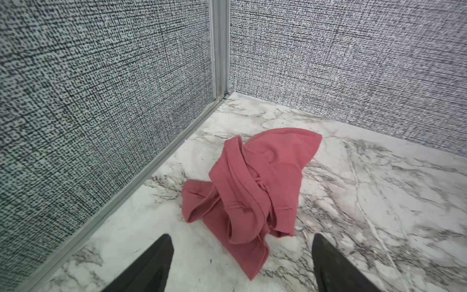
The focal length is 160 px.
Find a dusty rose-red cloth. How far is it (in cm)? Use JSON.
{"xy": [245, 205], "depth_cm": 22.1}
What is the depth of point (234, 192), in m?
0.236
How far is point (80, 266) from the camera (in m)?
0.197
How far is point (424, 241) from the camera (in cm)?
24.4
